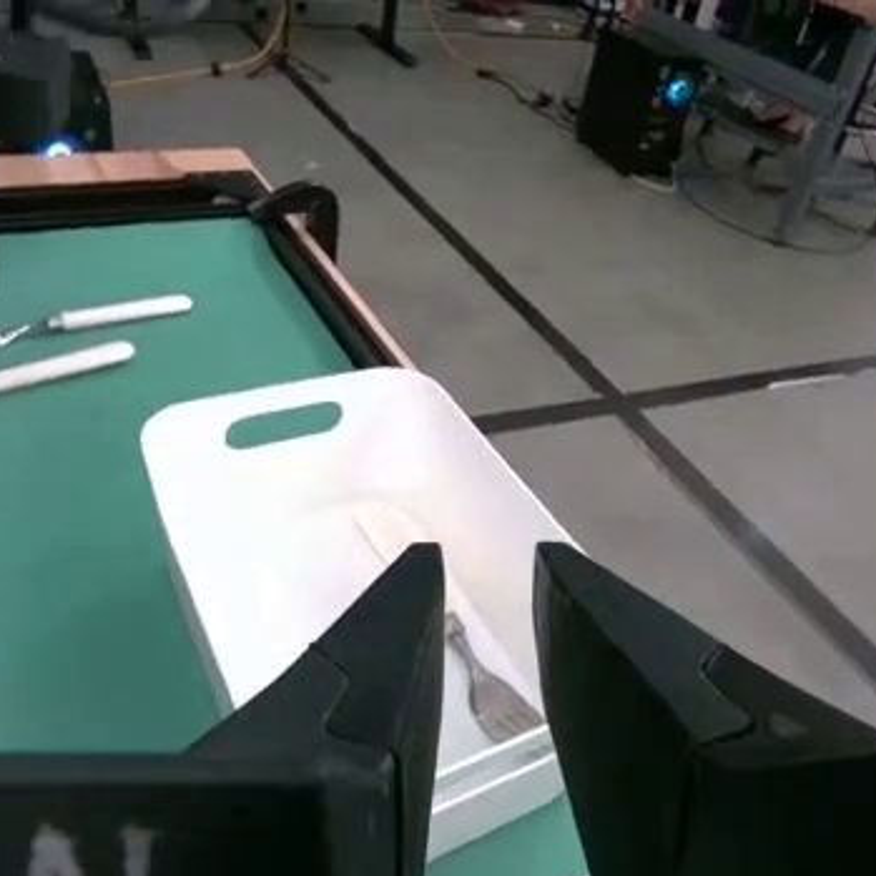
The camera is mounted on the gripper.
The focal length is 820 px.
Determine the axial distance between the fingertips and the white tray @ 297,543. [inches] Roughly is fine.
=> 10 in from the fingertips.
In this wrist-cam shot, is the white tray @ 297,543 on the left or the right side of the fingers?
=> It's left for the white tray @ 297,543.
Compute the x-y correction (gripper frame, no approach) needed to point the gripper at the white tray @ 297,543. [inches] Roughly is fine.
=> The gripper should go 3 in left and 5 in down.
